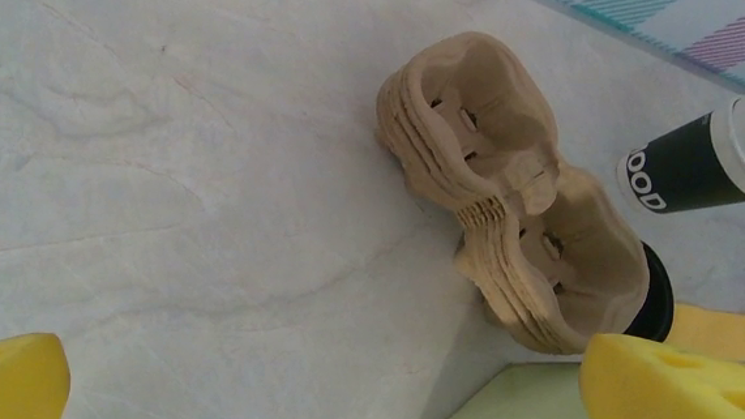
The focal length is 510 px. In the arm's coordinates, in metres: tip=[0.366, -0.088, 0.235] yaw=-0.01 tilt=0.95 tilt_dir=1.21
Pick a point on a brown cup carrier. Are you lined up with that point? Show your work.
Brown cup carrier: at (555, 261)
Spot straight below the gripper: (147, 384)
Error right in the image ≈ 0.261 m
Error up in the image ≈ 0.080 m
Image right, in the arm's axes = (cos(yaw), sin(yaw)) = (cos(-0.01), sin(-0.01)) = (1.000, -0.010)
Image up, in the arm's axes = (-sin(yaw), cos(yaw)) = (0.010, 1.000)
Move = error right × image right + error up × image up = 0.261 × (1.000, -0.010) + 0.080 × (0.010, 1.000) = (0.262, 0.077) m
Goal = tip + move = (0.366, -0.088) + (0.262, 0.077) = (0.628, -0.011) m
Length of the move = √(0.262² + 0.077²) = 0.273 m
Lined up (within 0.02 m)? 0.273 ≥ 0.02, so no
